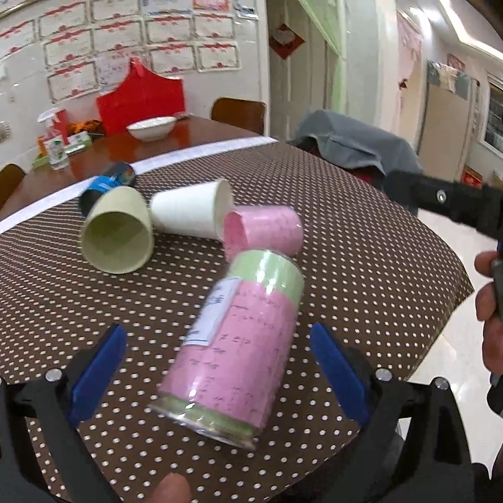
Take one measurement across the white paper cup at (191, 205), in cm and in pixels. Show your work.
True size ≈ 6.1 cm
Edges: (187, 186), (198, 237)
Size in pixels = √((198 − 187)² + (237 − 186)²) = 52 px
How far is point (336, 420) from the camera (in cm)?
13.4
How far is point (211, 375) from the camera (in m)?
0.111
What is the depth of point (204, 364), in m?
0.117
